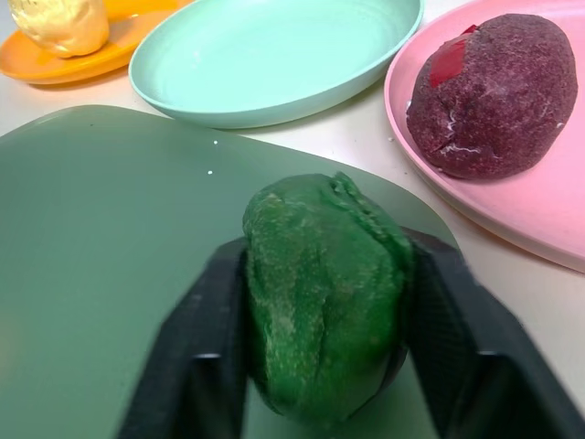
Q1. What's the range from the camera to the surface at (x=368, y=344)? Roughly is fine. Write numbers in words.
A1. seven centimetres

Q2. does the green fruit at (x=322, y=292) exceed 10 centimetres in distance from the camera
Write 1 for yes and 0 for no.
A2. 0

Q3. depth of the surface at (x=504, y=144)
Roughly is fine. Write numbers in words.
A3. thirteen centimetres

